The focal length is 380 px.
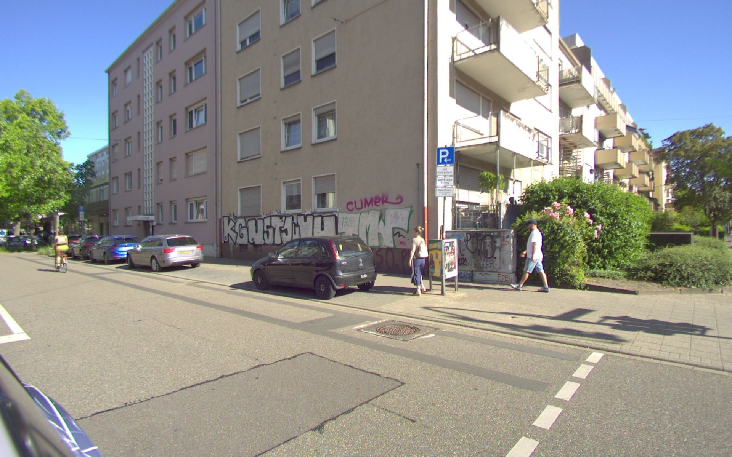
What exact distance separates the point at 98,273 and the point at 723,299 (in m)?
20.1

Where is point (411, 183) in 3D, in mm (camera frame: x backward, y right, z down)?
(-12269, 1658, -1365)

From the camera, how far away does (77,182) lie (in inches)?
1329

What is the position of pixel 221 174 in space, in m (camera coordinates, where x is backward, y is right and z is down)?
(-20.48, -7.49, -2.73)

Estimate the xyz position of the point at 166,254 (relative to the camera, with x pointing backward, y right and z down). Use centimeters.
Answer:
(-1504, -767, 106)

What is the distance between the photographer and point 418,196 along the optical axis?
39.5 ft

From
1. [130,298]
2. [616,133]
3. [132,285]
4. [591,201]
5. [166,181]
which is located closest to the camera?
[130,298]

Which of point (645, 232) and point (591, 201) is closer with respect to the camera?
point (591, 201)

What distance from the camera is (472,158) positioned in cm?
1335

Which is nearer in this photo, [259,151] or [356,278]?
[356,278]

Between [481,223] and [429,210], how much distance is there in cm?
183

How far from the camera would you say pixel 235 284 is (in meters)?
11.6

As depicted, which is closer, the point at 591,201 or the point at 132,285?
the point at 591,201

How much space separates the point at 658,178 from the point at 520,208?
69540 mm

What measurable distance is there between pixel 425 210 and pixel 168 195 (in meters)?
19.8

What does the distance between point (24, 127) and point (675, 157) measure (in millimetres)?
84420

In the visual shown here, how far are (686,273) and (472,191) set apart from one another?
637 centimetres

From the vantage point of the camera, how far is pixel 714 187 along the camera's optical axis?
49480 mm

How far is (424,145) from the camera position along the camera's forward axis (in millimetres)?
11845

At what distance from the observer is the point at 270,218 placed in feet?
57.1

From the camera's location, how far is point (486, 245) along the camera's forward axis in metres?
10.3

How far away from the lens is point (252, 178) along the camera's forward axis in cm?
1851

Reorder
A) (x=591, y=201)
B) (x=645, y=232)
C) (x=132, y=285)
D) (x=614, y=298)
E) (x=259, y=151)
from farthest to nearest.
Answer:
(x=259, y=151), (x=132, y=285), (x=645, y=232), (x=591, y=201), (x=614, y=298)
